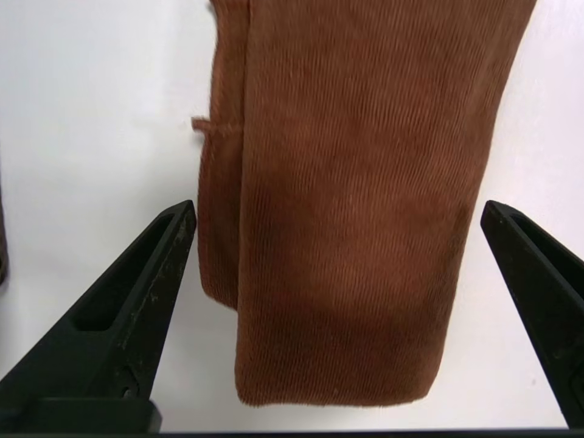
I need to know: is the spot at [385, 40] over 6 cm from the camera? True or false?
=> true
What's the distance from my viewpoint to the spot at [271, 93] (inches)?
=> 5.1 in
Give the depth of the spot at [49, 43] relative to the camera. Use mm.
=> 180 mm
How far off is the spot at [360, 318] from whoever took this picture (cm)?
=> 14.1 cm
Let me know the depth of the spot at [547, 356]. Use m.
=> 0.089 m
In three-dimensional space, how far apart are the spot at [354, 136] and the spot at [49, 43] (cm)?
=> 15.1 cm
